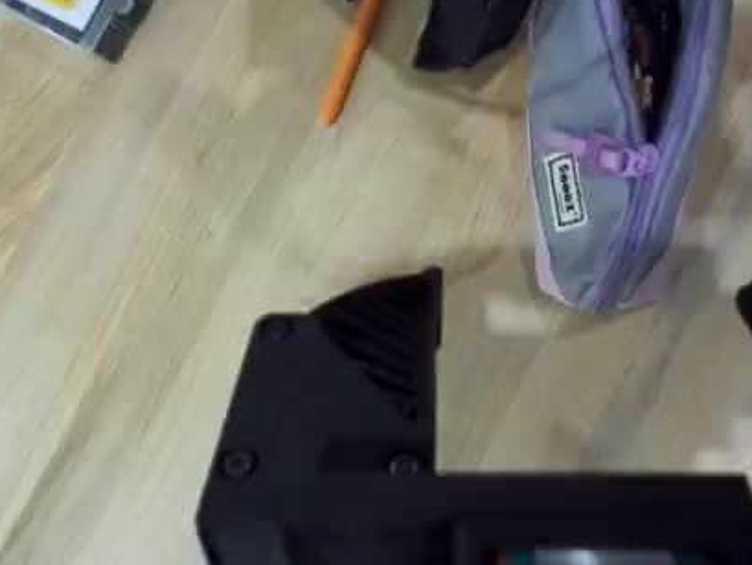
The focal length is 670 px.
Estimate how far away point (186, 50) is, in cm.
42.8
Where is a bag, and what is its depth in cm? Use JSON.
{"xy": [613, 168], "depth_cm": 29.9}
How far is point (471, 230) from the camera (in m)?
0.391
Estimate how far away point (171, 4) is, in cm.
43.3
